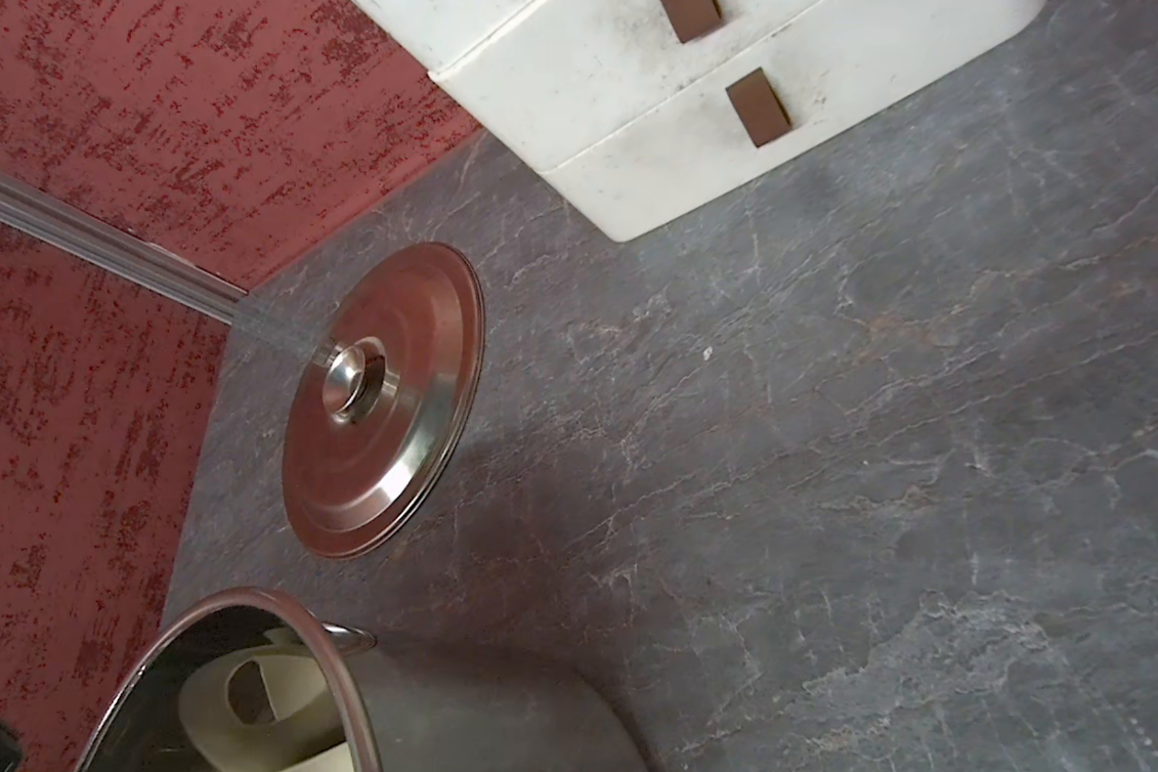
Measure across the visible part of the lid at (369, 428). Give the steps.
Physical span ~ 25.9 cm
Edges: (310, 548), (458, 252)
Apparent span = sqrt((458 - 310)**2 + (548 - 252)**2) = 331 px
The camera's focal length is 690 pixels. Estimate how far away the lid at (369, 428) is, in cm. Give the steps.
Distance = focal length * physical span / apparent span = 690 * 25.9 / 331 = 54.0 cm
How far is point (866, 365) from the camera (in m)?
0.332
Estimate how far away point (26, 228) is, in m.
0.729
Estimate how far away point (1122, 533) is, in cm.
25.3
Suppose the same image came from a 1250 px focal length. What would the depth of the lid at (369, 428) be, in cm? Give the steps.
Distance = focal length * physical span / apparent span = 1250 * 25.9 / 331 = 97.8 cm
